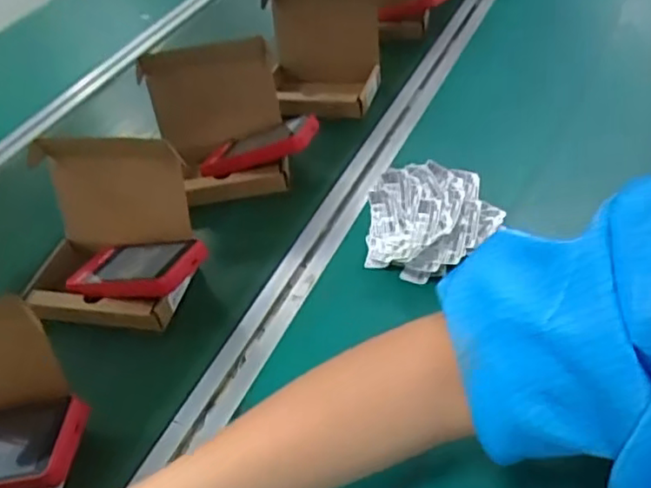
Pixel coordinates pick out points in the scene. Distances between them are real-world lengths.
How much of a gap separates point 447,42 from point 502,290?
1.990ft

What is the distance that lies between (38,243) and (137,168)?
10.61 inches

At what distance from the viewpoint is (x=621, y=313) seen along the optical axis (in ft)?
0.89

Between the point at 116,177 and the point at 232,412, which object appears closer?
the point at 232,412

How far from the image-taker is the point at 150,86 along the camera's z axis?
705 mm

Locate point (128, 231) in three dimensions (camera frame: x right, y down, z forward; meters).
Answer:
(-0.185, -0.012, 0.605)

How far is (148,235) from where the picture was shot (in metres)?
0.60

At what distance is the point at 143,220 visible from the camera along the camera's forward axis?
0.59 metres

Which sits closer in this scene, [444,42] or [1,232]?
[1,232]

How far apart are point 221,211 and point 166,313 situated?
0.510 ft

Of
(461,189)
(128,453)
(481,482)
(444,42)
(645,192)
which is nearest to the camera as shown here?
(645,192)

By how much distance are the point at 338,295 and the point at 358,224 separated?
0.267ft

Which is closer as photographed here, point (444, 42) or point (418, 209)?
point (418, 209)

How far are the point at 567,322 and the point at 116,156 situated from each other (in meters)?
0.42

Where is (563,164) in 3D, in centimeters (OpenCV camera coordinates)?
(53.7, -17.9, 145.7)

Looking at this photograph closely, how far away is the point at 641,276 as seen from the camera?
0.27 meters

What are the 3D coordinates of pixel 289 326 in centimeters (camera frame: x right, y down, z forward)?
(-3.0, 6.9, 53.7)

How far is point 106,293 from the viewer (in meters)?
0.55

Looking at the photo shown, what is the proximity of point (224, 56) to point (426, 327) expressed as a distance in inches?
18.00

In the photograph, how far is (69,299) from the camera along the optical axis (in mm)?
555

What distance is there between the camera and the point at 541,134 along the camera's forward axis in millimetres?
1374

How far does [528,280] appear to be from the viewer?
0.30 m

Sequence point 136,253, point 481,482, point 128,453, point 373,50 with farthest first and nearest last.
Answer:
point 373,50 > point 136,253 > point 128,453 > point 481,482
